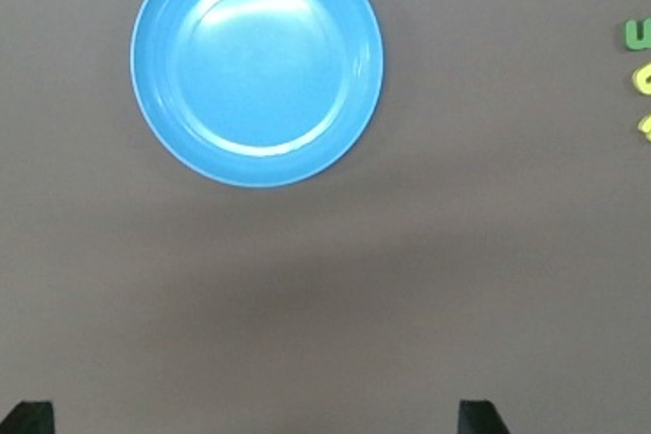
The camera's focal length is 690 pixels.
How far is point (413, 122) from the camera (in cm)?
56.5
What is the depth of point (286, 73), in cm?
55.2
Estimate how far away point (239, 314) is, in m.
0.594
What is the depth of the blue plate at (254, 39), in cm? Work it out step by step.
Real span ≈ 19.6 cm
Edges: (131, 59), (381, 59)
Apparent span = 381 - 131 = 250 px
Distance from the camera = focal length · real span / apparent span = 690 · 19.6 / 250 = 54.1 cm
